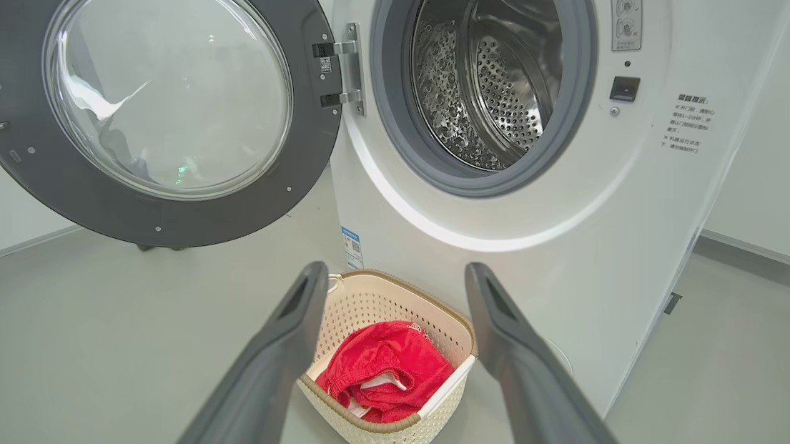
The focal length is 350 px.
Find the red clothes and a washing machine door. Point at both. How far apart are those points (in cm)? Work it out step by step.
Red clothes: pixel (384, 370), depth ≈ 47.6 cm
Washing machine door: pixel (146, 112), depth ≈ 42.2 cm
Difference in the image plane ≈ 44.2 cm
Depth difference = 47.6 − 42.2 = 5.4 cm
Distance = √(difference in the image plane² + depth difference²) = √(44.2² + 5.4²) = 44.5 cm
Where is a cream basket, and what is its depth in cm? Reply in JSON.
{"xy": [384, 434], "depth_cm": 37.9}
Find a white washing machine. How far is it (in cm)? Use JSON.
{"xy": [497, 199], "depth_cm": 46.1}
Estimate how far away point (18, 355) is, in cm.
67.0
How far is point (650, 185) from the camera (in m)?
0.310
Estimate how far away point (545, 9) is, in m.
0.335
